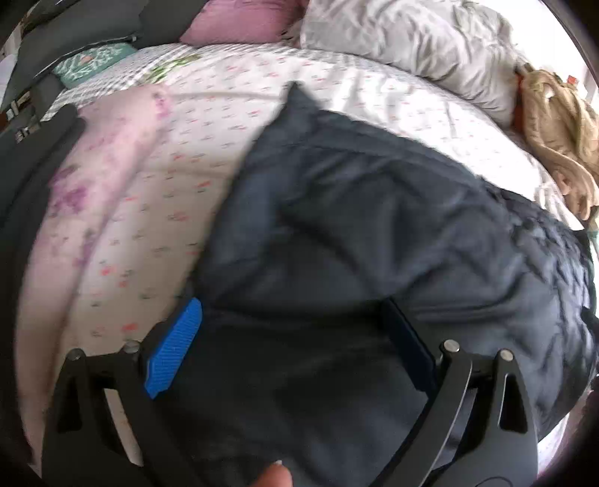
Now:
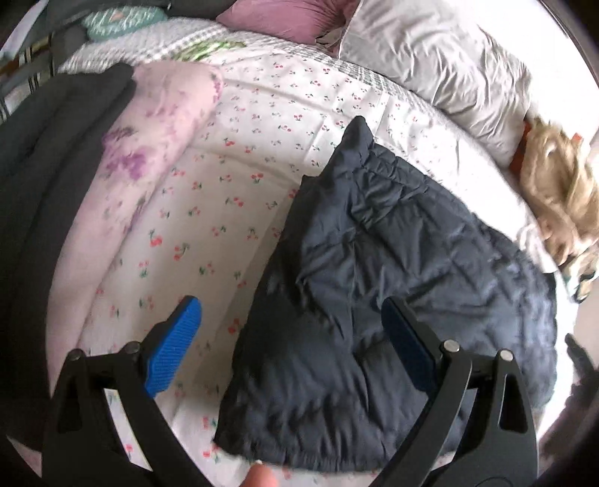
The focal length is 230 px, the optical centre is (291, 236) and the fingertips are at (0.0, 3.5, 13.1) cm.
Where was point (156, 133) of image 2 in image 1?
[96, 164]
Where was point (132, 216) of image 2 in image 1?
[81, 249]
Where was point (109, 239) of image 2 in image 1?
[60, 274]
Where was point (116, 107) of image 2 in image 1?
[61, 148]
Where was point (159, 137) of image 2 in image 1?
[98, 167]
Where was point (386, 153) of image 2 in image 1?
[339, 119]
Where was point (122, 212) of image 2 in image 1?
[69, 246]
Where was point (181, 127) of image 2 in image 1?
[121, 153]
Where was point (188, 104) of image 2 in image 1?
[127, 129]
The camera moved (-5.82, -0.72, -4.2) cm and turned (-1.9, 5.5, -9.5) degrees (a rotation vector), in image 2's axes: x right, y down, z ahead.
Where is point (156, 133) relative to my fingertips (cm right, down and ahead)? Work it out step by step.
Match in image 1: (96, 164)
Lens distortion: too large to triangulate
Depth by eye ≈ 17.3 cm
Right of the camera ≈ -12.6 cm
Down from the camera ≈ -9.6 cm
From the fingertips = (right, down, depth) − fingertips = (-12.6, -9.6, 17.3) − (0.0, 3.5, 13.1) = (-12.6, -13.1, 4.2) cm
Between the fingers? no
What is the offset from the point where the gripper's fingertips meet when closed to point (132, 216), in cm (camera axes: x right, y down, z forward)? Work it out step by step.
Match in image 1: (81, 249)
Lens distortion: too large to triangulate
Depth by eye ≈ 16.0 cm
Right of the camera ≈ -13.4 cm
Down from the camera ≈ -1.7 cm
From the fingertips = (right, down, depth) − fingertips = (-13.4, -1.7, 16.0) − (0.0, 3.5, 13.1) = (-13.4, -5.2, 2.9) cm
Between the fingers? no
